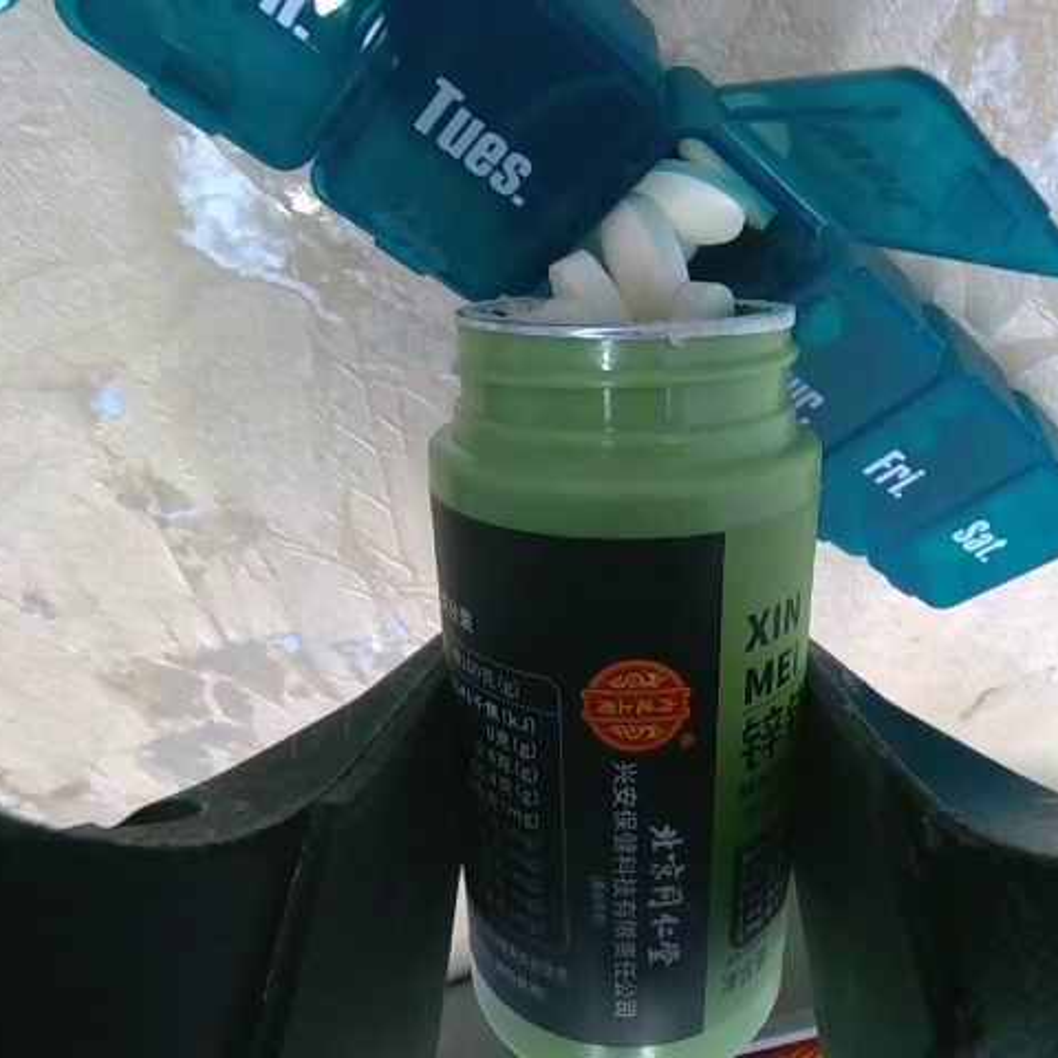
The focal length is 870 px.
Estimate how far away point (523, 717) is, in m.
0.102
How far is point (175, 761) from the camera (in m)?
0.248
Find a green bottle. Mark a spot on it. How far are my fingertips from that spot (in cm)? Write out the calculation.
Where the fingertips would meet: at (628, 647), depth ≈ 14.9 cm
Green bottle: at (627, 472), depth ≈ 9.1 cm
Forward = object depth − fingertip depth = 9.1 − 14.9 = -5.8 cm
Right of the fingertips ≈ 0.0 cm
Down from the fingertips ≈ -2.5 cm
Straight-line distance = √(forward² + right² + down²) = √((-5.8)² + 0.0² + (-2.5)²) = 6.3 cm
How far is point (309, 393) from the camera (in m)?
0.156
